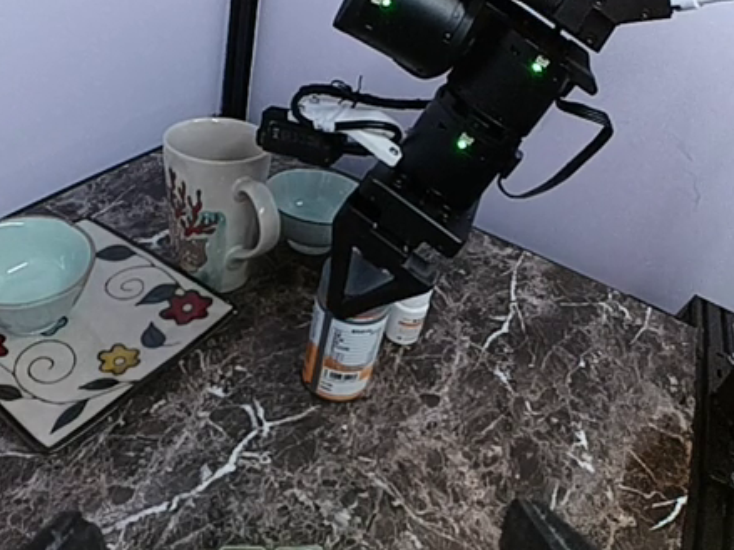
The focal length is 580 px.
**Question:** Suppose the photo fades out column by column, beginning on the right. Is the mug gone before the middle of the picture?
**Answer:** no

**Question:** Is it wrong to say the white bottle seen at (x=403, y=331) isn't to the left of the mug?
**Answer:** no

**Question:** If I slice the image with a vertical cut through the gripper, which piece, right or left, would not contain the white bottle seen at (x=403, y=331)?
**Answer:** left

